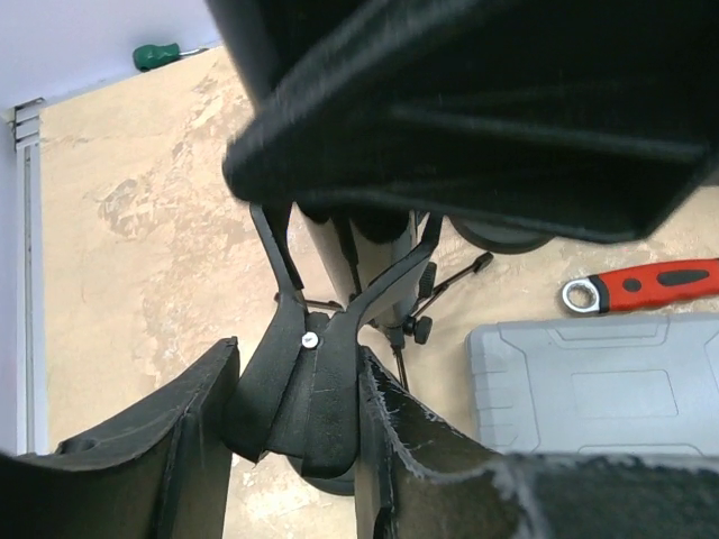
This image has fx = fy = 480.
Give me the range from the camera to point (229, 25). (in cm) Maybe 8.3 cm.
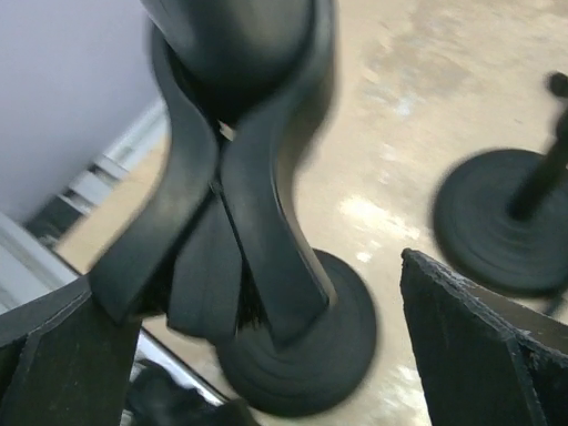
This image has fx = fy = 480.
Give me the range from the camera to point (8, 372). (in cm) Maybe 7.6 cm.
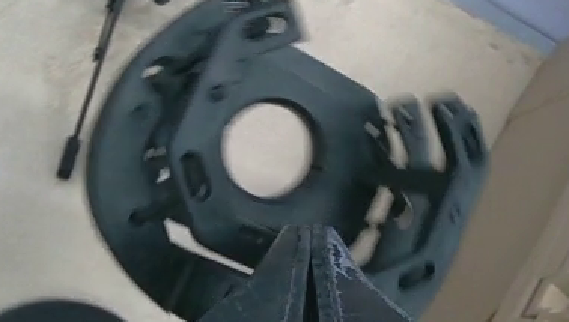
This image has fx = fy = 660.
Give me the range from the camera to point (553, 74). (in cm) Maybe 48.8 cm.
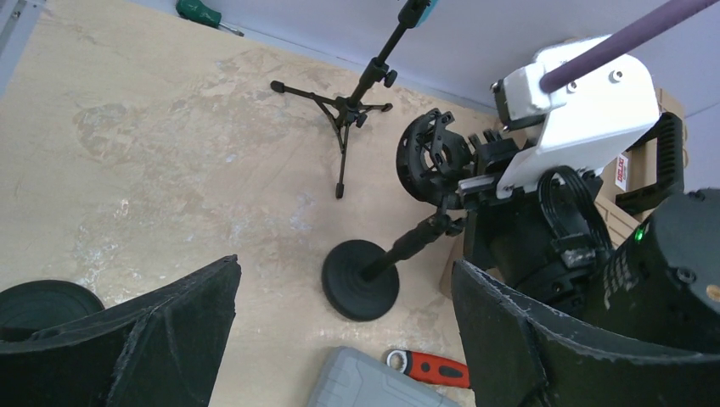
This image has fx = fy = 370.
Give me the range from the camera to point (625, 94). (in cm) Maybe 14.8 cm.
